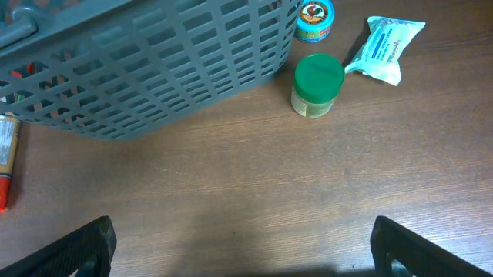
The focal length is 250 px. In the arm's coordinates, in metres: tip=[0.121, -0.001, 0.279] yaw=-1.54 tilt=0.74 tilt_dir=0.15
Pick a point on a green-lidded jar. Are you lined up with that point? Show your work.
Green-lidded jar: pixel (319, 74)
Going straight down, the gripper lands at: (265, 219)
Offset right in the picture ≈ 0.078 m
Offset up in the picture ≈ 0.190 m
Picture right, in the arm's axes = (cos(yaw), sin(yaw)) = (cos(-1.54), sin(-1.54)) = (0.031, -1.000)
Picture up, in the arm's axes = (-sin(yaw), cos(yaw)) = (1.000, 0.031)
Move = offset right × picture right + offset up × picture up = 0.078 × (0.031, -1.000) + 0.190 × (1.000, 0.031) = (0.192, -0.072) m
New position = tip + move = (0.121, -0.001) + (0.192, -0.072) = (0.313, -0.073) m
Length of the move = √(0.192² + (-0.072)²) = 0.205 m
Lined up (within 0.02 m)? 0.205 ≥ 0.02, so no
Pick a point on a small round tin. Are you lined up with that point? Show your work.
Small round tin: pixel (317, 15)
Going straight down, the gripper lands at: (265, 219)
Offset right in the picture ≈ 0.095 m
Offset up in the picture ≈ 0.333 m
Picture right, in the arm's axes = (cos(yaw), sin(yaw)) = (cos(-1.54), sin(-1.54)) = (0.031, -1.000)
Picture up, in the arm's axes = (-sin(yaw), cos(yaw)) = (1.000, 0.031)
Move = offset right × picture right + offset up × picture up = 0.095 × (0.031, -1.000) + 0.333 × (1.000, 0.031) = (0.336, -0.085) m
New position = tip + move = (0.121, -0.001) + (0.336, -0.085) = (0.457, -0.086) m
Length of the move = √(0.336² + (-0.085)²) = 0.347 m
Lined up (within 0.02 m)? 0.347 ≥ 0.02, so no
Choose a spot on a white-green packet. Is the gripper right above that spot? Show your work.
White-green packet: pixel (394, 31)
Going straight down, the gripper lands at: (265, 219)
Offset right in the picture ≈ 0.214 m
Offset up in the picture ≈ 0.291 m
Picture right, in the arm's axes = (cos(yaw), sin(yaw)) = (cos(-1.54), sin(-1.54)) = (0.031, -1.000)
Picture up, in the arm's axes = (-sin(yaw), cos(yaw)) = (1.000, 0.031)
Move = offset right × picture right + offset up × picture up = 0.214 × (0.031, -1.000) + 0.291 × (1.000, 0.031) = (0.298, -0.205) m
New position = tip + move = (0.121, -0.001) + (0.298, -0.205) = (0.419, -0.206) m
Length of the move = √(0.298² + (-0.205)²) = 0.362 m
Lined up (within 0.02 m)? 0.362 ≥ 0.02, so no
